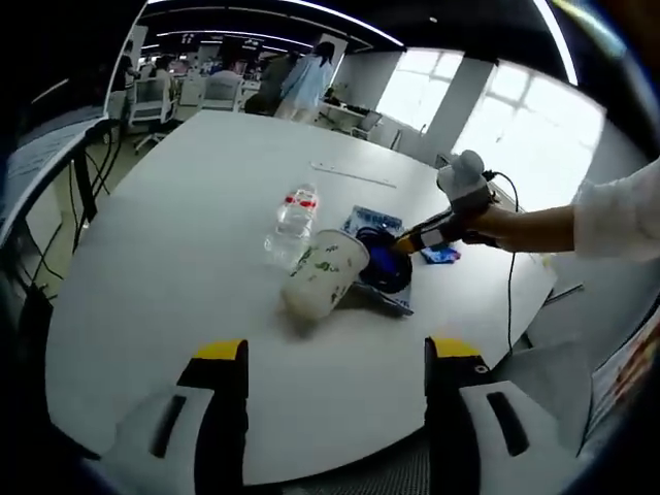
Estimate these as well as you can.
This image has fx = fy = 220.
front-most of the white counter @ <186, 227>, pixel <484, 155>: The white counter @ <186, 227>.
greater camera distance (the paper cup @ <322, 273>, pixel <469, 296>): Pixel <469, 296>.
excess range of pixel <493, 307> relative to pixel <428, 303>: 59 mm.
range to pixel <455, 318>: 305 mm.
